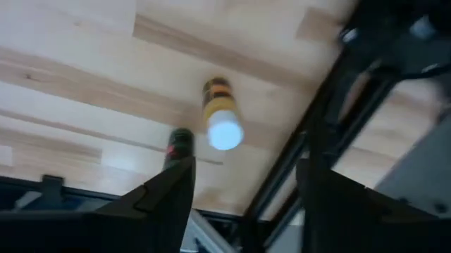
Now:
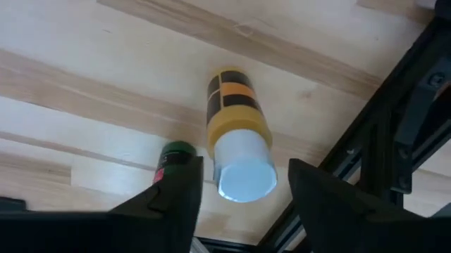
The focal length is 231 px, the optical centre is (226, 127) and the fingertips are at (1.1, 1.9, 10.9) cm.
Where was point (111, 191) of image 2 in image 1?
[131, 169]
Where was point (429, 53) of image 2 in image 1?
[342, 66]
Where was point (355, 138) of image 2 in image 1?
[304, 123]
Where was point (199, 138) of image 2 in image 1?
[197, 125]
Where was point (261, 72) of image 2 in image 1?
[238, 78]
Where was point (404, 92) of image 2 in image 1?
[330, 90]
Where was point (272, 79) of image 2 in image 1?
[246, 83]
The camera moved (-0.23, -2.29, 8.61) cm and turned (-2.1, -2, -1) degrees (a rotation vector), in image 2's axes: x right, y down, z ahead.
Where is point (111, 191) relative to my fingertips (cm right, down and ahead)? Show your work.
Match in image 1: (131, 169)
Lens distortion: small
Without the rotation = (131, 169) rotated by (2.1, 2, 1) degrees = (140, 158)
Parallax in y = 158 - 191 = -33 px
Pixels from centre = 158 - 127 = 31 px
Depth = (focal length · move down - pixels from centre · move ahead) / parallax = (231 · (-2.29) - 31 · 8.61) / (-33) = (-528.99 - 266.91) / (-33) = -795.9 / (-33) = 24.1 cm
Right of the camera ≈ -12.1 cm
Down from the camera ≈ 6.8 cm
From the fingertips = (right, down, depth) - fingertips = (-12.1, 6.8, 24.1) - (1.1, 1.9, 10.9) = (-13.2, 4.9, 13.2) cm
Between the fingers? no
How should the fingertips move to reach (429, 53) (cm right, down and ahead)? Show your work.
Match in image 1: (342, 66)
Lens distortion: small
Without the rotation = (342, 66) rotated by (2.1, 2, 1) degrees = (355, 58)
Parallax in x = 355 - 429 = -74 px
Pixels from centre = 355 - 226 = 129 px
Depth = (focal length · move right - pixels from centre · move ahead) / parallax = (231 · (-0.23) - 129 · 8.61) / (-74) = (-53.13 - 1110.69) / (-74) = -1163.82 / (-74) = 15.7 cm
Right of the camera ≈ 14.0 cm
Down from the camera ≈ -5.1 cm
From the fingertips = (right, down, depth) - fingertips = (14.0, -5.1, 15.7) - (1.1, 1.9, 10.9) = (12.9, -7.0, 4.8) cm
Between the fingers? no
